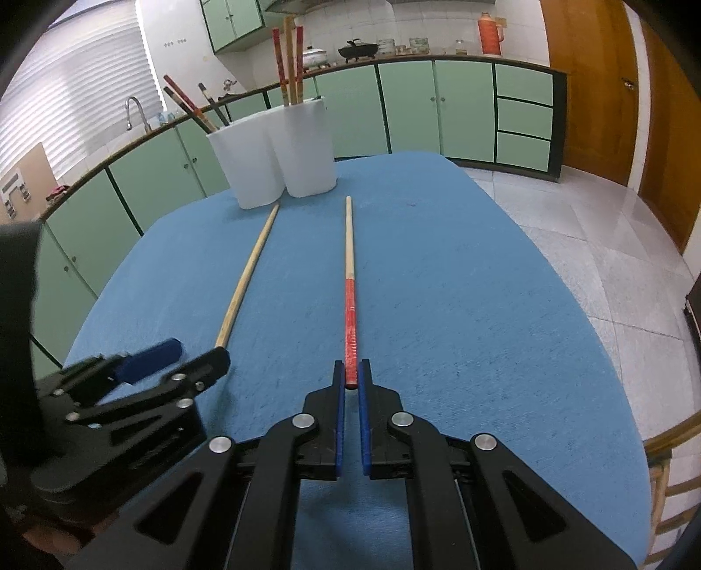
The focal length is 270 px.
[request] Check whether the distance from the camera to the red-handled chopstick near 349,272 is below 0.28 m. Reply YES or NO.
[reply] YES
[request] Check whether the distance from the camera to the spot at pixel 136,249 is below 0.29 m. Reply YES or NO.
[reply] NO
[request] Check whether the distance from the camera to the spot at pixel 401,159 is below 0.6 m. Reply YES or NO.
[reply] YES
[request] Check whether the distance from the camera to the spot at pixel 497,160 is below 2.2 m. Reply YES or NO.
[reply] YES
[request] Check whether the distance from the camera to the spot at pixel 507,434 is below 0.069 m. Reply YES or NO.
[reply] NO
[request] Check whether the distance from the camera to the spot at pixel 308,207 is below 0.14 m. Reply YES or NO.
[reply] NO
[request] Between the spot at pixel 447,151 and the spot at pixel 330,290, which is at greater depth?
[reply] spot at pixel 447,151
